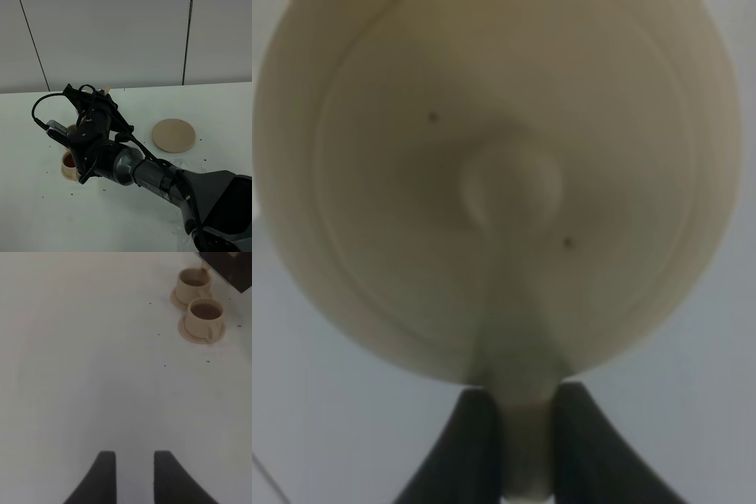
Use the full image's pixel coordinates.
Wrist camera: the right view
Query: Pixel (x=694, y=419) is how far from the camera?
A) 0.530 m
B) 0.311 m
Result: B) 0.311 m
Query: What's the distance from my viewpoint to pixel (x=454, y=429)?
A) 0.098 m
B) 0.062 m
C) 0.039 m
Result: A) 0.098 m
Query: Depth to pixel (x=475, y=422), please.
A) 0.200 m
B) 0.101 m
Result: B) 0.101 m
Query: the depth at pixel (x=285, y=469)?
A) 0.172 m
B) 0.244 m
C) 0.348 m
D) 0.120 m
Result: C) 0.348 m
Query: How far is it from pixel (x=259, y=439) over to pixel (x=475, y=422)?
A) 0.405 m
B) 0.289 m
Result: B) 0.289 m
Query: What's the distance from my viewpoint to pixel (x=659, y=447)?
A) 0.077 m
B) 0.158 m
C) 0.659 m
D) 0.323 m
Result: D) 0.323 m
